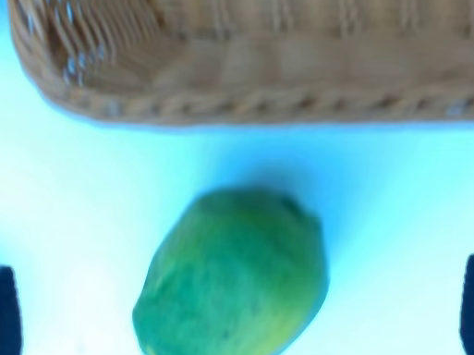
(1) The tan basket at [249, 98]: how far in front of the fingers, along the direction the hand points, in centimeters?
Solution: 7.0 centimeters
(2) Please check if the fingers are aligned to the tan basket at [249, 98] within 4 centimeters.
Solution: yes
